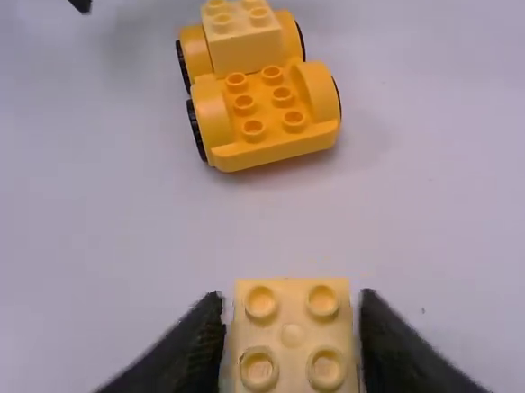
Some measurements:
The gripper-frame move from the fingertips to the small block at 293,357 is 0.0 inches to the right, 0.2 inches down and 0.4 inches back.
